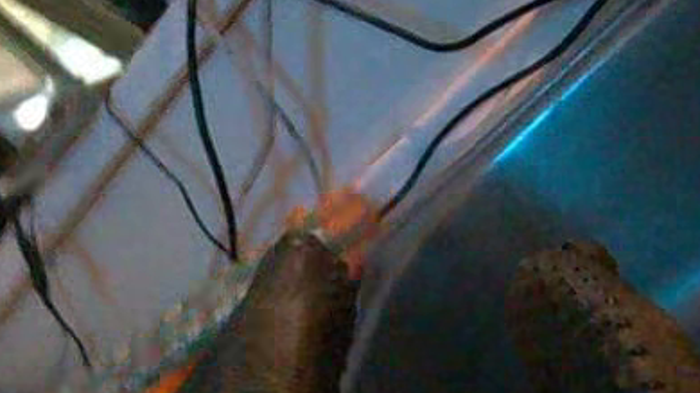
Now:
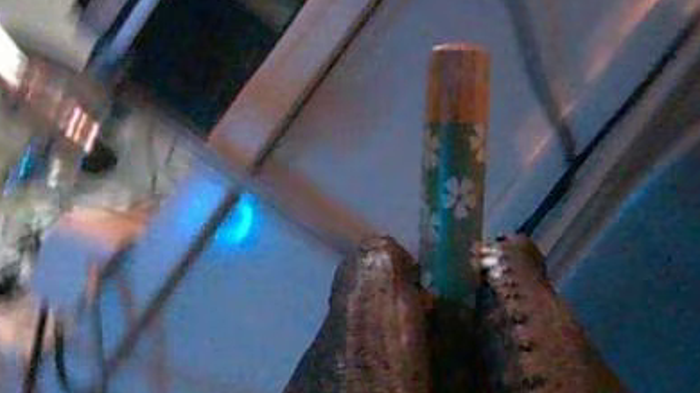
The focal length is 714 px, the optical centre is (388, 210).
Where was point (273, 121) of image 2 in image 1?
out of view
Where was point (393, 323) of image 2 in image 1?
on the gripper
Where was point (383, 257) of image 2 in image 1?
on the gripper
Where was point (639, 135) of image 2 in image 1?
out of view
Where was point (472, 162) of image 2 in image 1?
moved
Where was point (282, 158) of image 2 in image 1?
out of view
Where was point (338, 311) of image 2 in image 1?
on the gripper
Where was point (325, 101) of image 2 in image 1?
out of view
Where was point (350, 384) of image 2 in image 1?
on the gripper
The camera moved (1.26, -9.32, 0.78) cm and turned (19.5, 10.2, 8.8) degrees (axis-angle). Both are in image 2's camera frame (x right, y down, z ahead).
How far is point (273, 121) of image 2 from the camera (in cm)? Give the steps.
Same point in image 1: out of view, so can't triangulate
Depth ~ 48.6 cm
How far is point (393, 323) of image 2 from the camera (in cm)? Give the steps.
Same point in image 1: it moves with the camera, so can't triangulate
Depth ~ 7.6 cm
